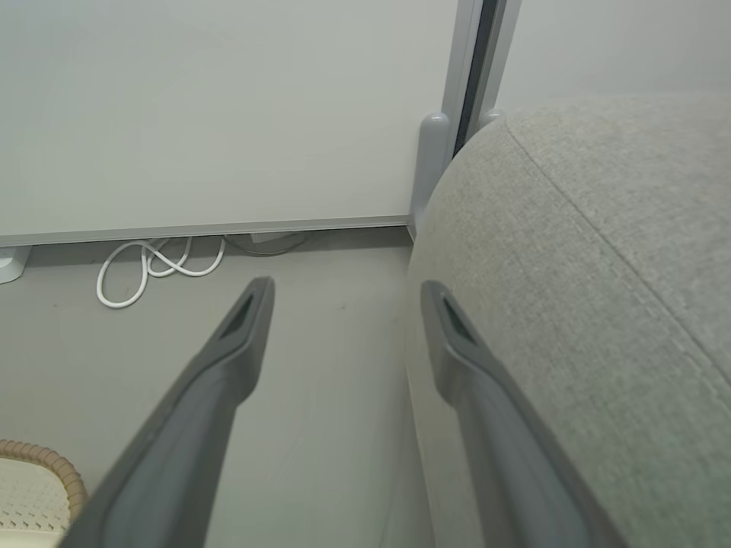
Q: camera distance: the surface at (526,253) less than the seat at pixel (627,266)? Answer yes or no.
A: no
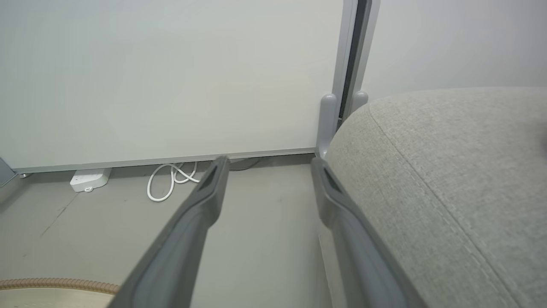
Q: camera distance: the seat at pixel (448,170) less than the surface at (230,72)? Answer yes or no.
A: yes
